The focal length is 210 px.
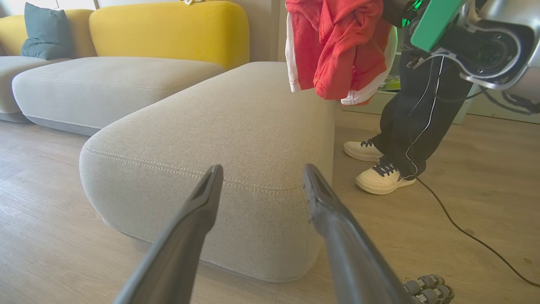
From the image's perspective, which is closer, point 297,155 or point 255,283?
point 297,155

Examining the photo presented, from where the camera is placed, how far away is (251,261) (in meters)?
0.406

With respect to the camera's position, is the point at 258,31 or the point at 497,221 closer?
the point at 497,221

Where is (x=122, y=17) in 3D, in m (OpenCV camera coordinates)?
(-0.872, -0.771, 1.196)

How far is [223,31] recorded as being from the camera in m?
1.118

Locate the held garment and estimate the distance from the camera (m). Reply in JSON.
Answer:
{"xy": [338, 47], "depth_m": 0.200}

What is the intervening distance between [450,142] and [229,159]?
1404mm

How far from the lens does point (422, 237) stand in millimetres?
657

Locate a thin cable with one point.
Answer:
[464, 232]

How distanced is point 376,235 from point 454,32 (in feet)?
2.164

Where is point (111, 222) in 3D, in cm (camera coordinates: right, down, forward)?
(-39.2, 19.2, 50.6)

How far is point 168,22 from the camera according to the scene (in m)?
1.146

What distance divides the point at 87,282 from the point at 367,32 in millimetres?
787

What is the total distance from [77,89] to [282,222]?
110.2 centimetres

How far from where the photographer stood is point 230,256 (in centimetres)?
41.7

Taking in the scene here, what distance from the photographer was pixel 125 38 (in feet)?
4.095

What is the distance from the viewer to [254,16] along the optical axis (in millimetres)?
1345

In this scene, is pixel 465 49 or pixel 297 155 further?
pixel 297 155

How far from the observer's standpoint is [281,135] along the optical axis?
17.14 inches
